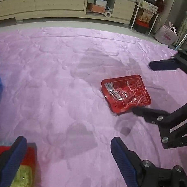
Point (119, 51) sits 276 millimeters from the camera.
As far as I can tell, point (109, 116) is 176 millimeters from the camera.
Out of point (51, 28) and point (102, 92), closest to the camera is point (102, 92).
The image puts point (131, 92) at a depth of 209 millimeters.
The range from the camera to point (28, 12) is 1050 millimeters.
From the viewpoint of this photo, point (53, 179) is 113 millimeters away.
